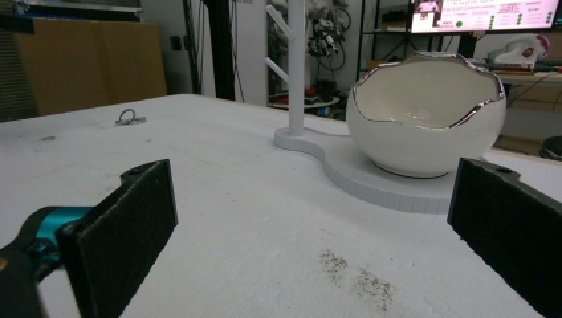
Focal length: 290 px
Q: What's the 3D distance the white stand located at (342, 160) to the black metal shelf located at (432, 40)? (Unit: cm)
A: Close to 281.6 centimetres.
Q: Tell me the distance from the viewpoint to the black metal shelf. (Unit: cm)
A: Close to 256.2 centimetres.
